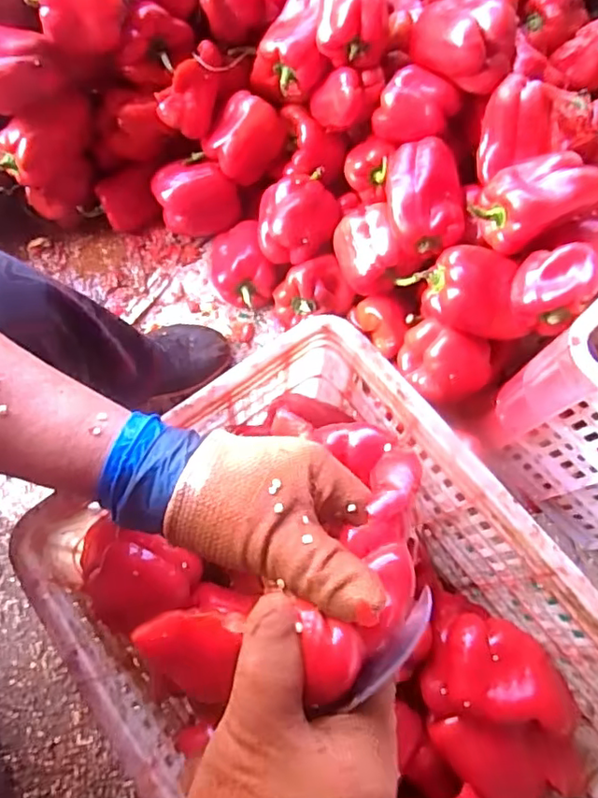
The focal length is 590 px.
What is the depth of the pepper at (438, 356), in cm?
69.5
